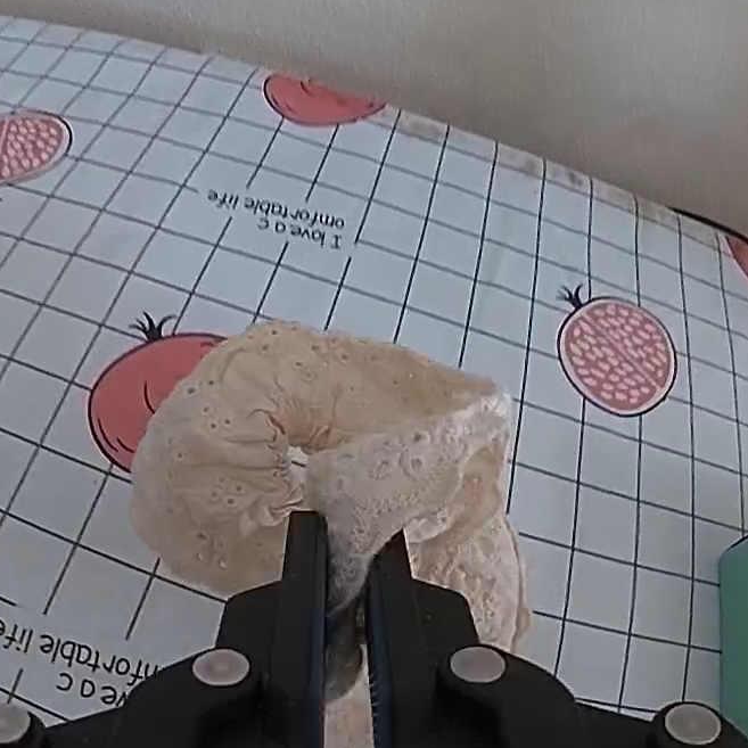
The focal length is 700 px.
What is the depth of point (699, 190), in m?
0.431
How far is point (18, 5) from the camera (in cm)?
45.4
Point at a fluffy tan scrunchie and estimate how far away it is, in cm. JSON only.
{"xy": [384, 430], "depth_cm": 11.6}
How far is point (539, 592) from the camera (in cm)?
24.1
